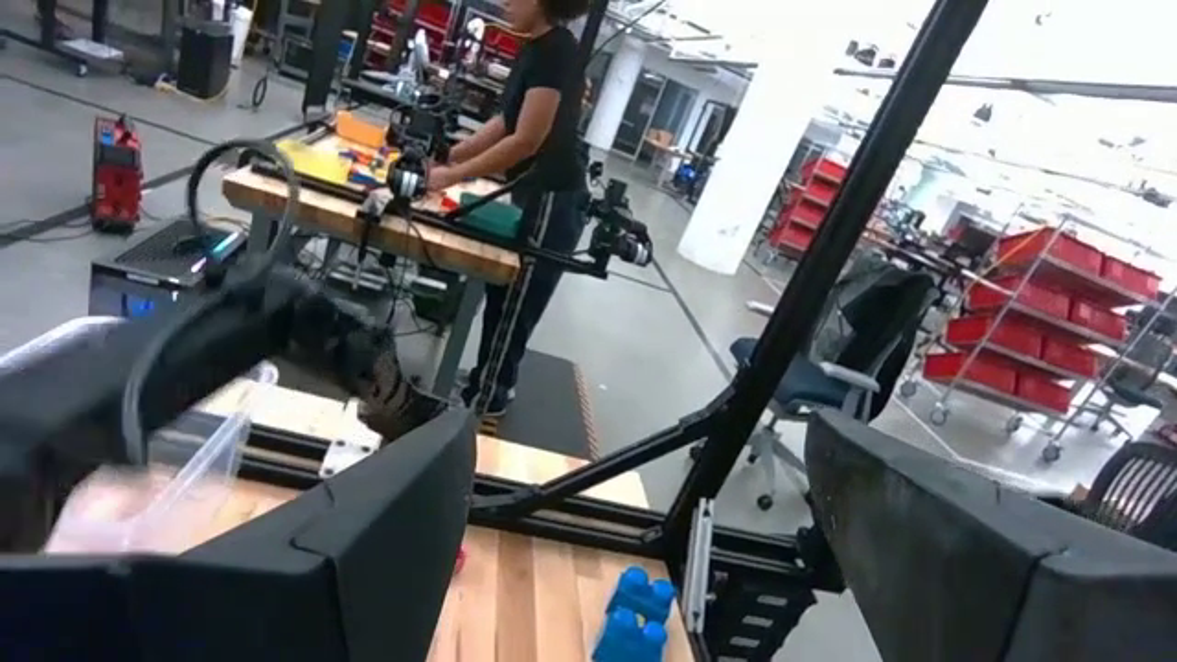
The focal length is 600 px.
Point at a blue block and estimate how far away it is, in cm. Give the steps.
Location: (644, 596)
Opposite edges: (616, 587), (671, 603)
Apparent size = √((671 − 616)² + (603 − 587)²) = 57 px
Real size ≈ 6.1 cm
Depth = focal length × real size / apparent size = 600 × 6.1 / 57 = 64.2 cm
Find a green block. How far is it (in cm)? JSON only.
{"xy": [497, 217], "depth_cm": 181.3}
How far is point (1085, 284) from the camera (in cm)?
396.1
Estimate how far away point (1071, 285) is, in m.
3.985
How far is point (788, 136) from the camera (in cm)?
500.0
